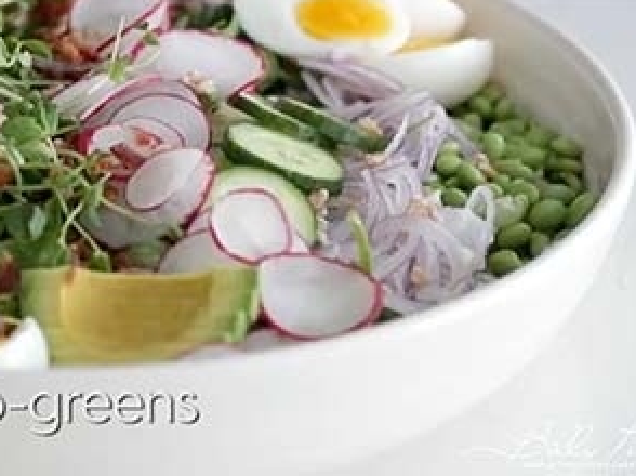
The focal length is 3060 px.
- Give me the range from the camera to the bowl rim at pixel (345, 340). In inches, please. A rough figure will do. Just the number.
= 29
- Work out how far the sliced radish at pixel (204, 59) is from the camera's viewpoint. In inches, please. A rough figure will do. Just the number.
= 36
- distance the cucumber slice at pixel (284, 156) and the avocado slice at pixel (137, 312)
In inches, please. A rough figure will do. Just the number.
= 4
- distance from camera to the avocado slice at pixel (137, 312) in inches? A rough figure will do. Just the number.
= 31
